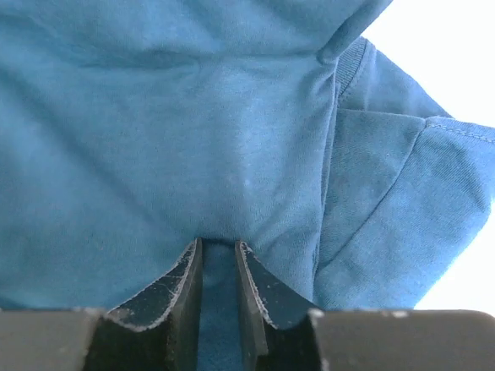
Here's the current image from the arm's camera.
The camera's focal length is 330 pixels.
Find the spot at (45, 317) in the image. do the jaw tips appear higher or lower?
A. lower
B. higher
B.
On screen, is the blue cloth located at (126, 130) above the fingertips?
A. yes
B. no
A.
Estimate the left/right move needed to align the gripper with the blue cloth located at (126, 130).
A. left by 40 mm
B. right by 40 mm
A.
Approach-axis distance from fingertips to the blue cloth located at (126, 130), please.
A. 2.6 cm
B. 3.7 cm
B.
